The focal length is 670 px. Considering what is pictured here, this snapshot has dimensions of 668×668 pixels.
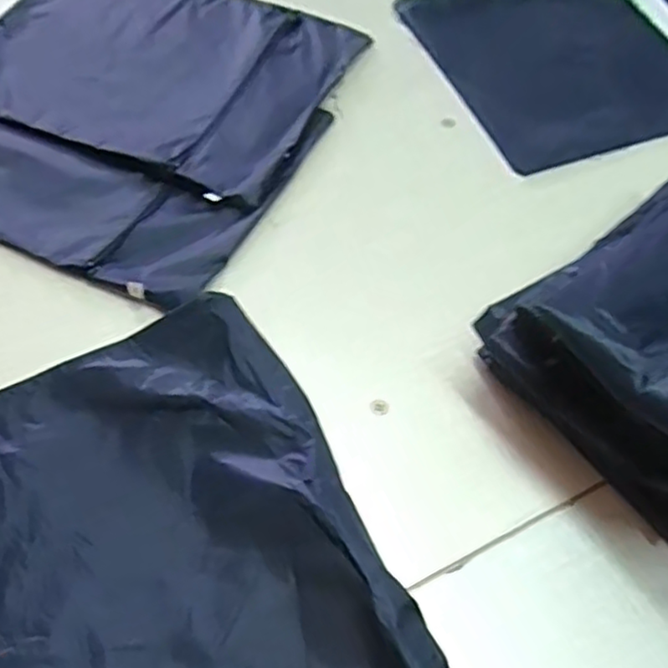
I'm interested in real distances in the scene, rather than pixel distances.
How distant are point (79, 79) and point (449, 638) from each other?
58.4 cm

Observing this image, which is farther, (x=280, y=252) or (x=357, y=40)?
(x=357, y=40)

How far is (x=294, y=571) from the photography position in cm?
39.4

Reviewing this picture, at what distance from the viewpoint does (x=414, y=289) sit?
0.555 metres

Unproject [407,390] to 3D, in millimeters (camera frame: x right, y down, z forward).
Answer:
(54, 43, 494)

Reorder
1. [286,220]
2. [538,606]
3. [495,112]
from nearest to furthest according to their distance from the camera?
[538,606] < [286,220] < [495,112]

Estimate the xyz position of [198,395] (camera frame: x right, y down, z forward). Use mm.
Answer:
(-93, 43, 453)

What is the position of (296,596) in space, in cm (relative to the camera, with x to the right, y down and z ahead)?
(-2.3, 15.9, 38.6)

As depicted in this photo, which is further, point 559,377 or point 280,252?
point 280,252

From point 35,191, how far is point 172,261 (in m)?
0.141

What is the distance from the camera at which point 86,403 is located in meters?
0.455

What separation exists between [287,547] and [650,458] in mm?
226

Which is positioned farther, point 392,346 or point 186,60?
point 186,60

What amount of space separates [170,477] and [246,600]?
0.096 m

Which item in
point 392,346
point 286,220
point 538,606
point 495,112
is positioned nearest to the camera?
point 538,606

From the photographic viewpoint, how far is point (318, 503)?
0.394m

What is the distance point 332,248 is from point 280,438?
192 millimetres

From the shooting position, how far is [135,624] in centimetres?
37.4

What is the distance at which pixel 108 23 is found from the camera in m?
0.707

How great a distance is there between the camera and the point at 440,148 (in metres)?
0.654

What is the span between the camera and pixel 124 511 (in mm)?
416

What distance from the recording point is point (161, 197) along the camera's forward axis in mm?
581

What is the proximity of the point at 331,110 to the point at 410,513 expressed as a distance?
405 mm
